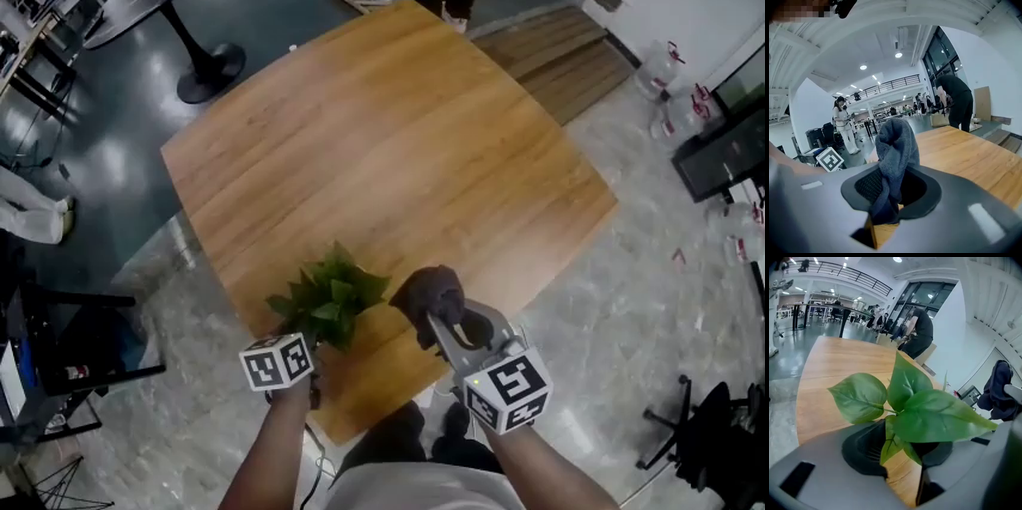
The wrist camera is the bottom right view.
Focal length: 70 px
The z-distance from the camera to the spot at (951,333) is 2.03 metres.
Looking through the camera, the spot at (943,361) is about 2.44 metres away.
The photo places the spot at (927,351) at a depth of 2.73 metres.
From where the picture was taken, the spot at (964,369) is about 1.96 metres away.
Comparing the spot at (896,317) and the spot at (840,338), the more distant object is the spot at (896,317).
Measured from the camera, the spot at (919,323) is 1.03 metres away.
